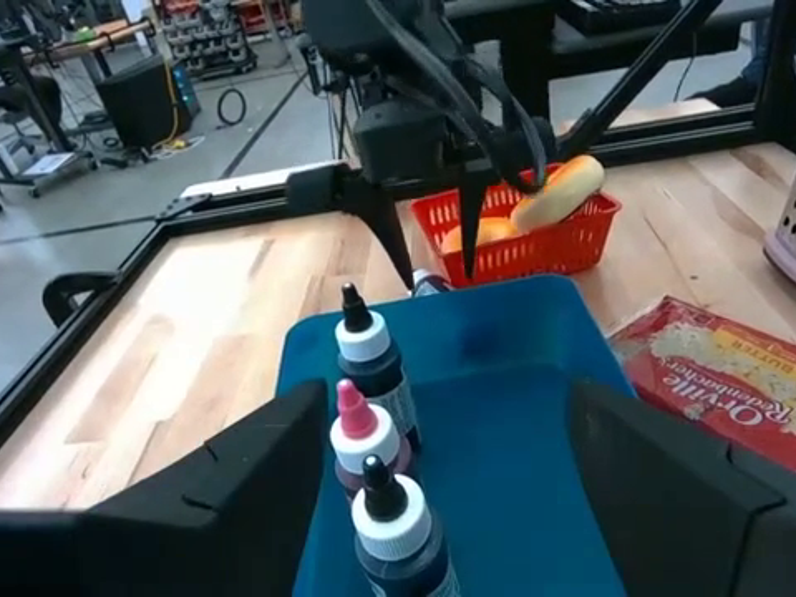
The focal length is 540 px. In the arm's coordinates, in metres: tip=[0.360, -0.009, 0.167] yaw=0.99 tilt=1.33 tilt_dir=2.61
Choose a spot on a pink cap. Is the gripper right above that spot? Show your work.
Pink cap: at (355, 413)
Going straight down, the gripper lands: below the image
Gap right in the image ≈ -0.044 m
Gap up in the image ≈ 0.074 m
Image right, in the arm's axes = (cos(yaw), sin(yaw)) = (cos(0.99), sin(0.99)) = (0.549, 0.836)
Image up, in the arm's axes = (-sin(yaw), cos(yaw)) = (-0.836, 0.549)
Move = gap right · image right + gap up · image up = -0.044 · (0.549, 0.836) + 0.074 · (-0.836, 0.549) = (-0.086, 0.004) m
Goal = tip + move = (0.360, -0.009) + (-0.086, 0.004) = (0.274, -0.005) m
Distance to move = √((-0.086)² + 0.004²) = 0.086 m
Lined up (within 0.02 m)? 0.086 ≥ 0.02, so no
